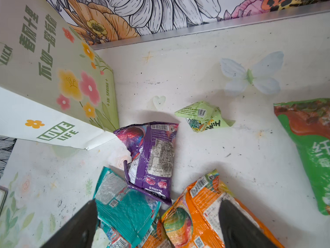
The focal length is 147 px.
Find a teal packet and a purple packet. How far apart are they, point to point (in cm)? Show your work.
Teal packet: at (130, 208), depth ≈ 25.2 cm
Purple packet: at (152, 158), depth ≈ 25.6 cm
Gap across the image ≈ 8.9 cm
Depth gap = 25.6 − 25.2 = 0.4 cm
Distance = √(gap across the image² + depth gap²) = √(8.9² + 0.4²) = 8.9 cm
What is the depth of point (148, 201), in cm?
26.4
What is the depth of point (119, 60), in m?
0.45
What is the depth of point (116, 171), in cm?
34.2
